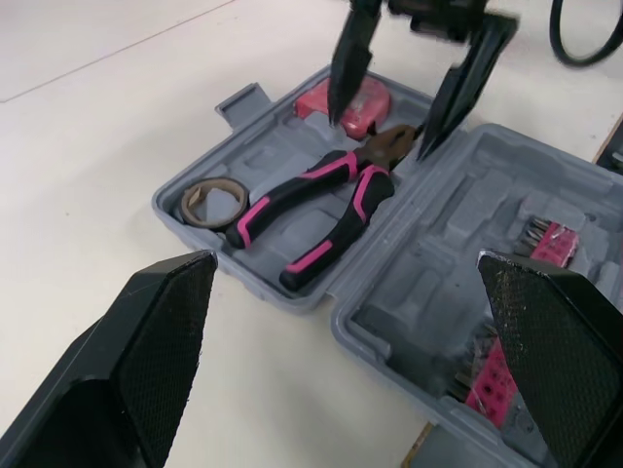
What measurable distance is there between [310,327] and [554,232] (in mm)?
156

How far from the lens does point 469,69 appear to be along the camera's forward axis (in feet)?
0.714

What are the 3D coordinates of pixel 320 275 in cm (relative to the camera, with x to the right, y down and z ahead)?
(0.5, 2.3, 21.2)

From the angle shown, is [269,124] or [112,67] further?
[112,67]

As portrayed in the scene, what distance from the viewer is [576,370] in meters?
0.065

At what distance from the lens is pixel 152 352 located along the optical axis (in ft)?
0.211

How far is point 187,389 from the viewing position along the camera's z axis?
0.080 m

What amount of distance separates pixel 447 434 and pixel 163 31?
43.3cm

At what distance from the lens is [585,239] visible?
0.751ft

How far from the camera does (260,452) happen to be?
0.165 meters

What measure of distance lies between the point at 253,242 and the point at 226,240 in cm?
1.6

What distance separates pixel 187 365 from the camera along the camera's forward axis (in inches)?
3.11

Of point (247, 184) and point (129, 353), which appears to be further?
point (247, 184)

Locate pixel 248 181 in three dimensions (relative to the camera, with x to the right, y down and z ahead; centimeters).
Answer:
(-4.3, -3.5, 25.6)

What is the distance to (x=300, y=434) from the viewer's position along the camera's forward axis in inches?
6.66

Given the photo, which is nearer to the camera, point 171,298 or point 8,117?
point 171,298

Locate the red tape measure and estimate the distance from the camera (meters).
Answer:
[369,105], 0.287 meters

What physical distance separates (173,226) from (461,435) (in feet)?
0.593
